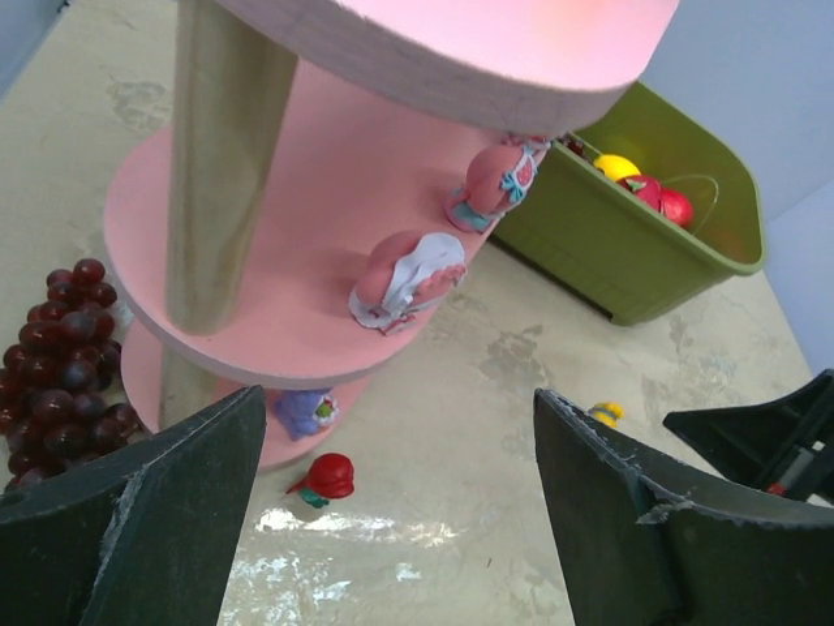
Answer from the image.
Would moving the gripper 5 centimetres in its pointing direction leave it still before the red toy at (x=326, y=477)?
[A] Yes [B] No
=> [A] Yes
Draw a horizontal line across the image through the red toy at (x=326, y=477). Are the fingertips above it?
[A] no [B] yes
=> [B] yes
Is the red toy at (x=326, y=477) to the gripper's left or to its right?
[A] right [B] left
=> [B] left
